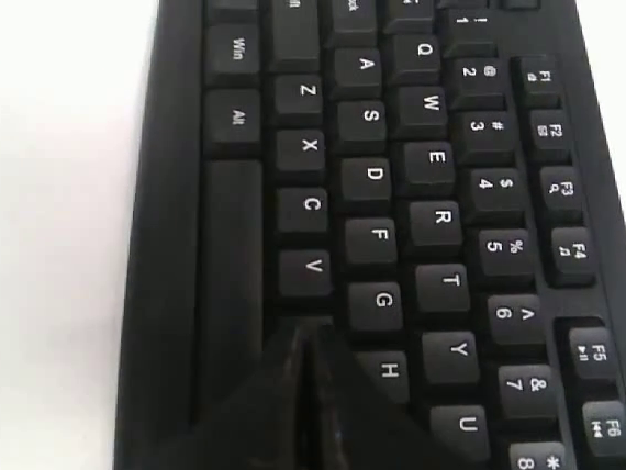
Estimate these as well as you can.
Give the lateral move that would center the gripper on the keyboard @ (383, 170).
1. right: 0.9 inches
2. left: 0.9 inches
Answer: 1
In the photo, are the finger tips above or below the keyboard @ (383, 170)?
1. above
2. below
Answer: 2
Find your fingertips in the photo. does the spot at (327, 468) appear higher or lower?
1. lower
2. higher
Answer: 1
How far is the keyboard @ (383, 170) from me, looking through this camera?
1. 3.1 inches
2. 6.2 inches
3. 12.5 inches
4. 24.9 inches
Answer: 2
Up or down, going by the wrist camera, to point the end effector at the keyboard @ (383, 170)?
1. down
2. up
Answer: 2
